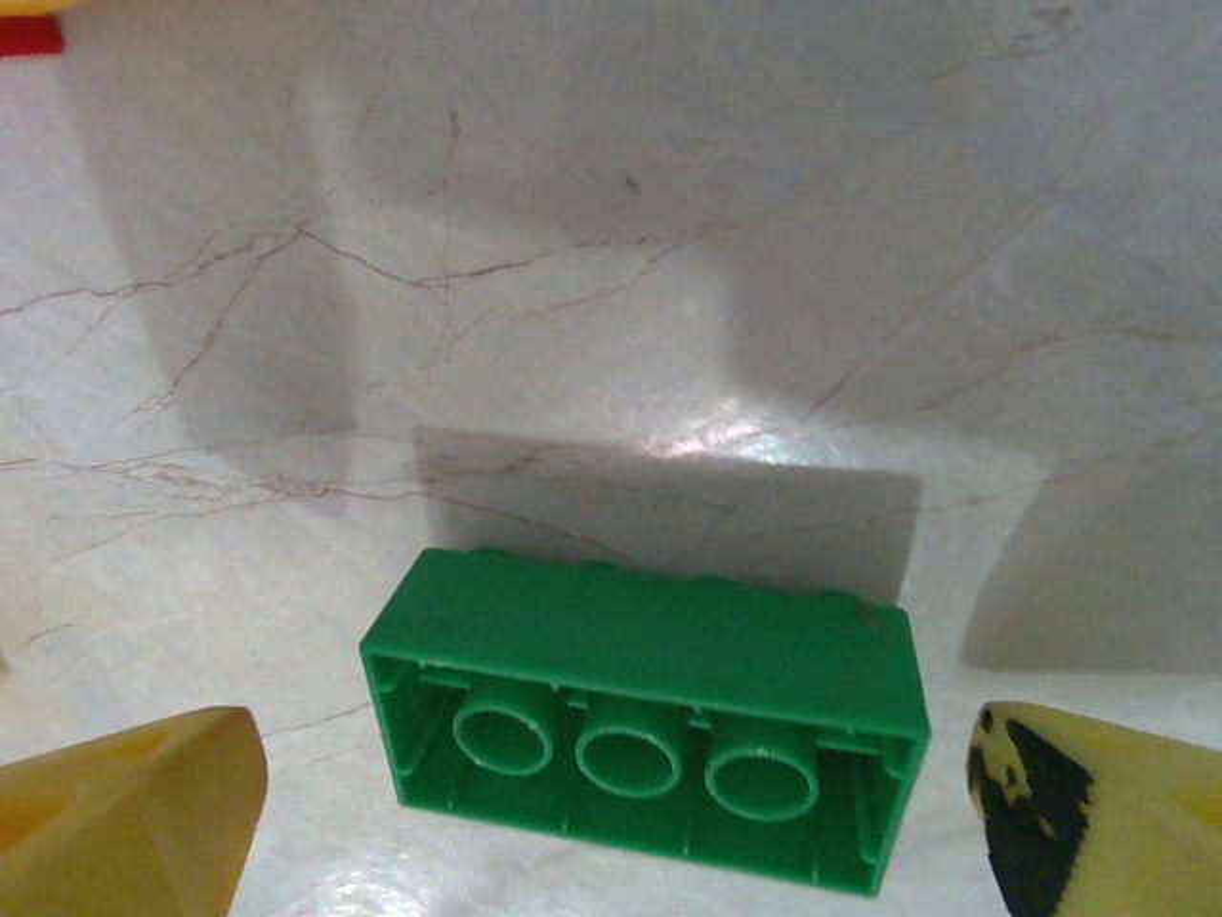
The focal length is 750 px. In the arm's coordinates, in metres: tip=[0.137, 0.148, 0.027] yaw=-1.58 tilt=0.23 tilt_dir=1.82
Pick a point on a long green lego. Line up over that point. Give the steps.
Long green lego: pixel (701, 721)
Spot straight below the gripper: (614, 744)
Gap right in the picture ≈ 0.011 m
Gap up in the picture ≈ 0.005 m
Picture right, in the arm's axes = (cos(yaw), sin(yaw)) = (cos(-1.58), sin(-1.58)) = (-0.009, -1.000)
Picture up, in the arm's axes = (-sin(yaw), cos(yaw)) = (1.000, -0.009)
Move = gap right · picture right + gap up · picture up = 0.011 · (-0.009, -1.000) + 0.005 · (1.000, -0.009) = (0.005, -0.011) m
New position = tip + move = (0.137, 0.148) + (0.005, -0.011) = (0.142, 0.137) m
Length of the move = √(0.005² + (-0.011)²) = 0.012 m
Lined up already (within 0.02 m)? 0.012 < 0.02, so yes
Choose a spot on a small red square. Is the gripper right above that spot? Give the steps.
Small red square: pixel (44, 37)
Spot straight below the gripper: (614, 744)
Gap right in the picture ≈ -0.065 m
Gap up in the picture ≈ 0.077 m
Picture right, in the arm's axes = (cos(yaw), sin(yaw)) = (cos(-1.58), sin(-1.58)) = (-0.009, -1.000)
Picture up, in the arm's axes = (-sin(yaw), cos(yaw)) = (1.000, -0.009)
Move = gap right · picture right + gap up · picture up = -0.065 · (-0.009, -1.000) + 0.077 · (1.000, -0.009) = (0.078, 0.064) m
New position = tip + move = (0.137, 0.148) + (0.078, 0.064) = (0.215, 0.212) m
Length of the move = √(0.078² + 0.064²) = 0.101 m
Lined up (within 0.02 m)? 0.101 ≥ 0.02, so no
